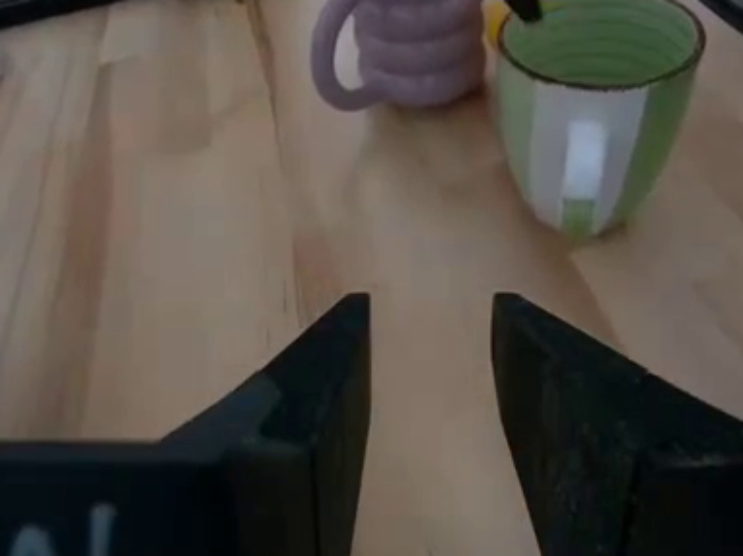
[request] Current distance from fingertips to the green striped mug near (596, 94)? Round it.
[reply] 17 cm
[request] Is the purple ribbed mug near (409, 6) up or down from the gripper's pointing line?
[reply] up
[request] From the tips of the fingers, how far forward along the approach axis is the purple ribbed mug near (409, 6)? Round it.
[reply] 29 cm
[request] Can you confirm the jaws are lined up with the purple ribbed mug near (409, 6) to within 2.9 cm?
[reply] no
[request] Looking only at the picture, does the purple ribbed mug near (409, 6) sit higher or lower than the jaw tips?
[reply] higher
